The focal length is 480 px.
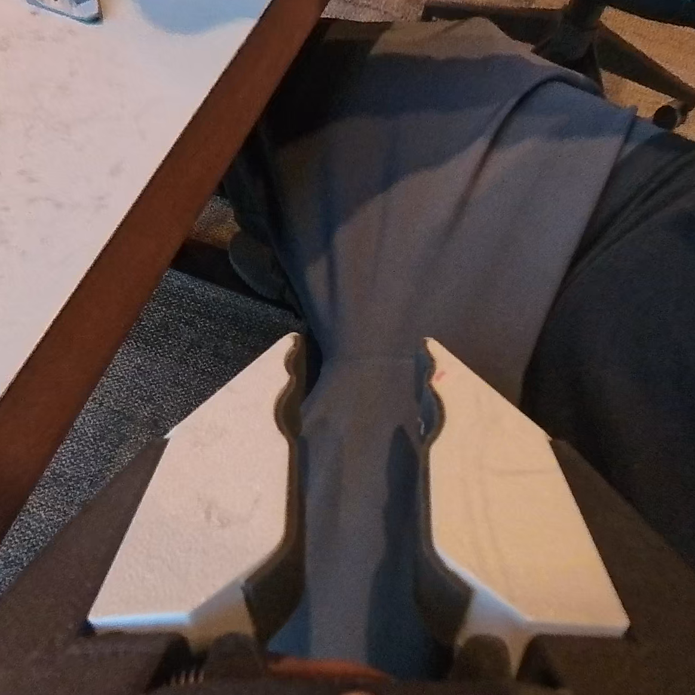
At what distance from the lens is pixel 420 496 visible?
8.0 centimetres

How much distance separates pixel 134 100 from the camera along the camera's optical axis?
0.513 ft

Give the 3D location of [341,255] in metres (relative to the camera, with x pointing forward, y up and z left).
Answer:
(0.247, 0.045, 0.003)

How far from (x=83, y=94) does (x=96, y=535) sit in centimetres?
13.9

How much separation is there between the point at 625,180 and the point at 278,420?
0.813 feet

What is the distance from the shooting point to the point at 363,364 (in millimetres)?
215

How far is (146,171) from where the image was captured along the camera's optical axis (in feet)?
0.475

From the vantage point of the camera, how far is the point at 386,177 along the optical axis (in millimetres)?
255

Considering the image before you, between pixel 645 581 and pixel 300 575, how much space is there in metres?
0.052

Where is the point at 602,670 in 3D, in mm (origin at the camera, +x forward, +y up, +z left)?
(54, -39, -31)

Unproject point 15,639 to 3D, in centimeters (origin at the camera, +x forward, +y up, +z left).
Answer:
(5.9, -3.7, 4.2)

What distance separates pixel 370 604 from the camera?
0.162 meters

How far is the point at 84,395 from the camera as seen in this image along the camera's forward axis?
0.140 m

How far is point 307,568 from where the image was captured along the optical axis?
0.167 meters

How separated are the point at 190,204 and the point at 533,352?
5.82 inches

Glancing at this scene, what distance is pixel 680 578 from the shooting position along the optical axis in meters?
0.064
